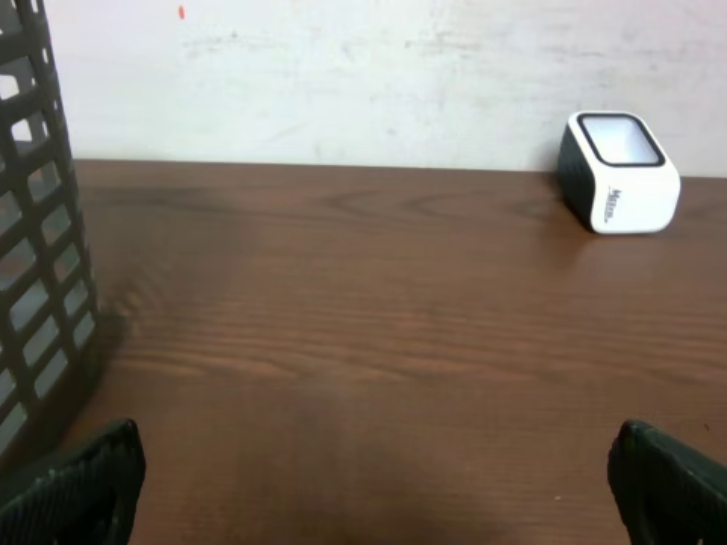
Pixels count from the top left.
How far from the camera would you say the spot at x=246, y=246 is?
457 mm

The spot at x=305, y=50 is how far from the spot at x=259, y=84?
65 mm

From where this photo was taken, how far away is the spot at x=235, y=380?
322 mm

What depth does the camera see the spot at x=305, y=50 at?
539 mm

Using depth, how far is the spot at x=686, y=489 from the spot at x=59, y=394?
303 mm

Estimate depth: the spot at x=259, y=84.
562 mm

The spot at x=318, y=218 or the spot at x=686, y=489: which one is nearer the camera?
The spot at x=686, y=489

